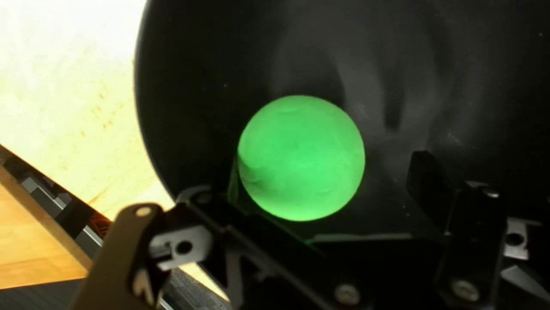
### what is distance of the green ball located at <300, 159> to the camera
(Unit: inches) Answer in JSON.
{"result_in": 5.3}

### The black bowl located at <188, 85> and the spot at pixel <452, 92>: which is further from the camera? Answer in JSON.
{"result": "spot at pixel <452, 92>"}

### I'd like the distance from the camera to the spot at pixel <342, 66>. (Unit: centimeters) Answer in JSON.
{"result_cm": 15.5}

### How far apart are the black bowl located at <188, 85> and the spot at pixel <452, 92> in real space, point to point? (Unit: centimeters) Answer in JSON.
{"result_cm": 12.5}

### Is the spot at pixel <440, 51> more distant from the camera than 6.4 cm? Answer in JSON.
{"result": true}

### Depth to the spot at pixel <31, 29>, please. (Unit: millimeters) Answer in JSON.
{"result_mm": 165}

